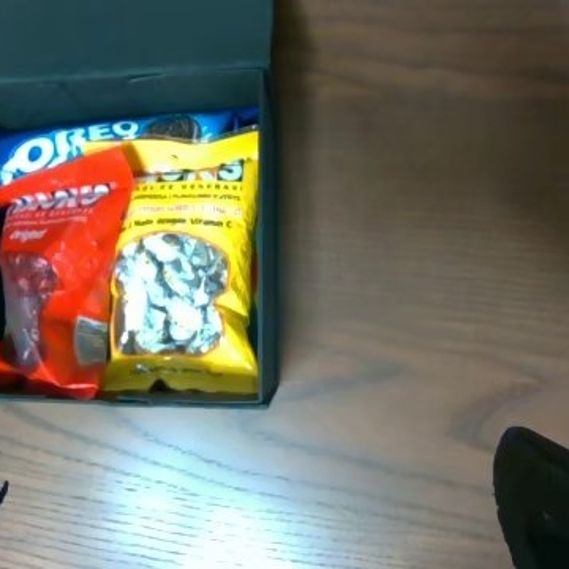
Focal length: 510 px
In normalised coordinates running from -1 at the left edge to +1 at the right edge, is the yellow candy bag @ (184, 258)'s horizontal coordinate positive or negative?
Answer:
negative
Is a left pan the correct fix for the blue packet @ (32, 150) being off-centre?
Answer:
yes
